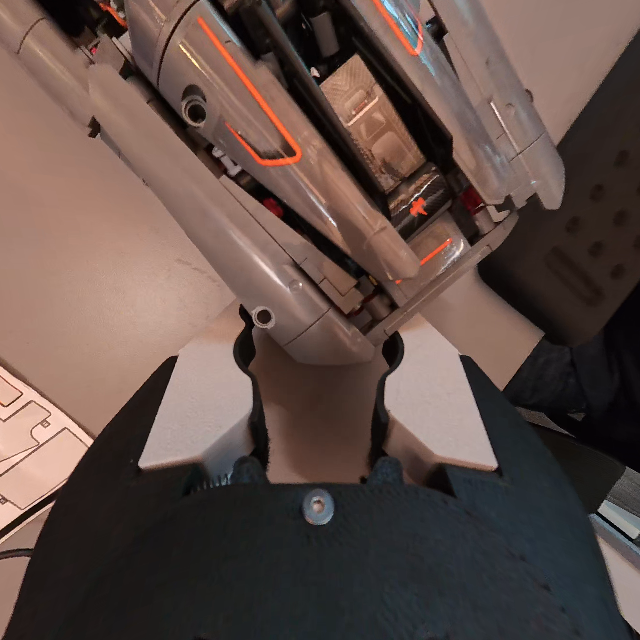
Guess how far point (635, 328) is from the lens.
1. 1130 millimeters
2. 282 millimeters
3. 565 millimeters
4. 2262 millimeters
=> 2
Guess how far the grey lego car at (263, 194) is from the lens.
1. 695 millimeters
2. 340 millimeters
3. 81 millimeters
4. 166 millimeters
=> 3
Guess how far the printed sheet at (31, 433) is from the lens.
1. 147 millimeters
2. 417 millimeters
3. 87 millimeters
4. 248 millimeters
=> 1
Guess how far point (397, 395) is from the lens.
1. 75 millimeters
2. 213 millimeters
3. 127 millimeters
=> 1
